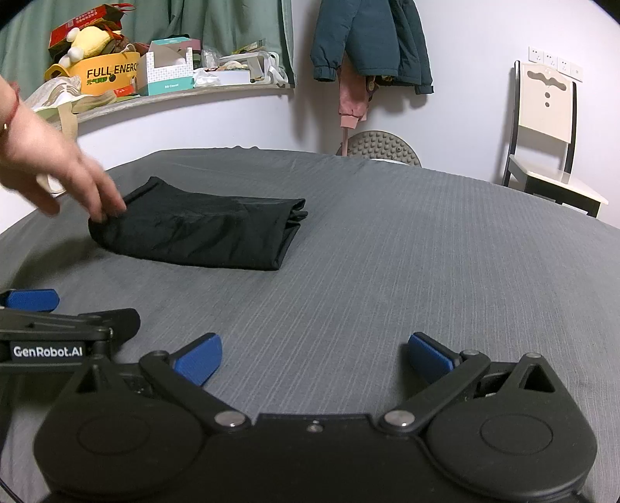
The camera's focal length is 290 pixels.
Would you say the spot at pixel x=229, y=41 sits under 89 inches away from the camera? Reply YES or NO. YES
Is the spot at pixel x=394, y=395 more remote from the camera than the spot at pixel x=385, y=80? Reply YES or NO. NO
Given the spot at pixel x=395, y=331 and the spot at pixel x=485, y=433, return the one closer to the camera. the spot at pixel x=485, y=433
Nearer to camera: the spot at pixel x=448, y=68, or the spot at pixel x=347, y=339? the spot at pixel x=347, y=339
